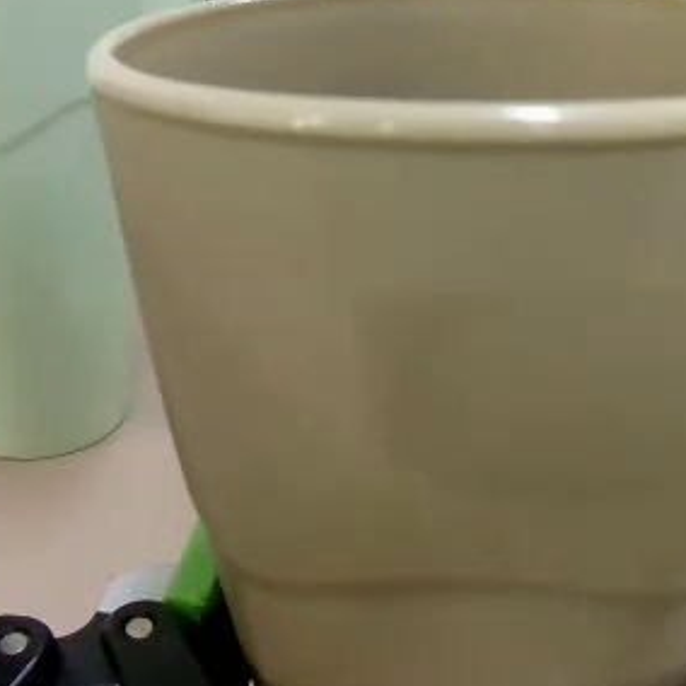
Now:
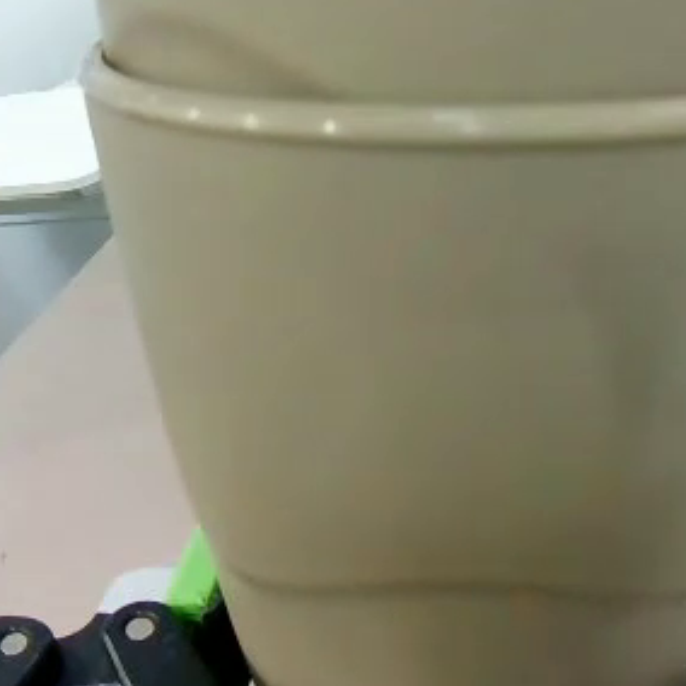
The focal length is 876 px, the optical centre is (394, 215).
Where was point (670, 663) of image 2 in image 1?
on the gripper
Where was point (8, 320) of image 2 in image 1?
out of view
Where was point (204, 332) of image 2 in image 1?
moved
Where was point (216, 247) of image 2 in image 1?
moved
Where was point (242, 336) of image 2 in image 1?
moved
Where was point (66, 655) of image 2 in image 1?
on the gripper
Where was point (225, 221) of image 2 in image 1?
moved
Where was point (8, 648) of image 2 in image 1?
on the gripper
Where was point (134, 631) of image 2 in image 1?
on the gripper
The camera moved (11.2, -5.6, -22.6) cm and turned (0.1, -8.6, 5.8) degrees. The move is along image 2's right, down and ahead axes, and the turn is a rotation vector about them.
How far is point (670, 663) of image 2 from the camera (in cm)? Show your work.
In image 1: it moves with the camera, so can't triangulate
Depth by eye ≈ 8.4 cm
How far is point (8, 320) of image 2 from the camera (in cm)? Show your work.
In image 1: out of view, so can't triangulate
Depth by eye ≈ 219.5 cm
